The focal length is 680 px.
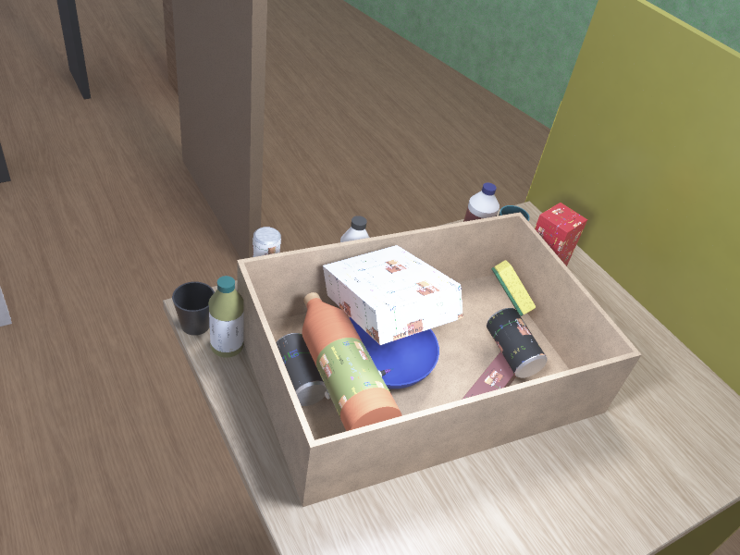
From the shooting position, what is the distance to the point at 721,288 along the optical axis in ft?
4.380

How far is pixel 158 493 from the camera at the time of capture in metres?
1.952

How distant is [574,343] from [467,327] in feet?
0.696

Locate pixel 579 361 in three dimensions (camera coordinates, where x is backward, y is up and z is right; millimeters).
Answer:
(-1314, -161, 404)

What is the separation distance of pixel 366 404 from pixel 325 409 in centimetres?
19.8

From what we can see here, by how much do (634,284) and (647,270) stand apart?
0.053 m

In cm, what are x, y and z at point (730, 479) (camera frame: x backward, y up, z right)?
(-121.2, -36.0, 64.1)

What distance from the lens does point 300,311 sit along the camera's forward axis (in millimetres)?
1352

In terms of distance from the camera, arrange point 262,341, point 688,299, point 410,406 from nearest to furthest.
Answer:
point 262,341 → point 410,406 → point 688,299

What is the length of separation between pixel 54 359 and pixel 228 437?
1.360m

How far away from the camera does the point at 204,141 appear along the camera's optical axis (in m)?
2.719

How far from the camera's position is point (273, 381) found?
1.104 m

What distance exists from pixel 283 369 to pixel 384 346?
12.63 inches

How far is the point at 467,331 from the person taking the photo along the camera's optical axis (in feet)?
4.548

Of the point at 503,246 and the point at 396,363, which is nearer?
the point at 396,363

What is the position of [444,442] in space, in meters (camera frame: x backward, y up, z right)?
(-1.106, -0.268, 0.121)

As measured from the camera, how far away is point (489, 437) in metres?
1.161

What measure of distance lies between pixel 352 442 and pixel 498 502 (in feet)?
0.979

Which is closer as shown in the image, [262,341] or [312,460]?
[312,460]

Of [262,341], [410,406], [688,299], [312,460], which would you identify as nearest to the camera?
[312,460]

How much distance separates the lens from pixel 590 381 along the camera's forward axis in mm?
1163

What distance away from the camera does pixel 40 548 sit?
1800mm

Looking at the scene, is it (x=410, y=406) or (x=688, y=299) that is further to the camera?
(x=688, y=299)
